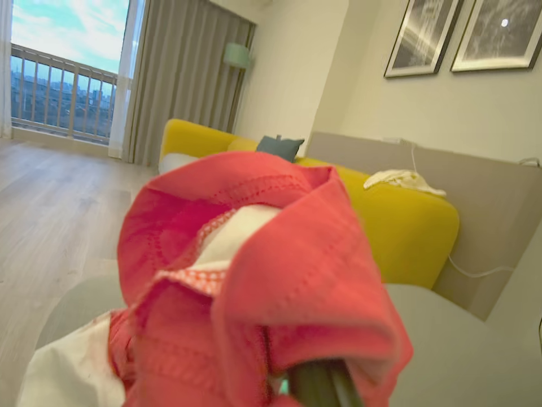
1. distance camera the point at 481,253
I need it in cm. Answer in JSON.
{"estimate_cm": 100.1}
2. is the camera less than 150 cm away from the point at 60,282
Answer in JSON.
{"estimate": true}
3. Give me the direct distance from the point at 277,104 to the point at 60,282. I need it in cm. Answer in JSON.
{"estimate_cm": 238.1}
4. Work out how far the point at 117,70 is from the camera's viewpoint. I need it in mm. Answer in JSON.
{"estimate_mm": 3276}
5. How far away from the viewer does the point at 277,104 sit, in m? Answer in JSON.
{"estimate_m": 2.833}
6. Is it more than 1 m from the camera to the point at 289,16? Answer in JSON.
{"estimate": true}
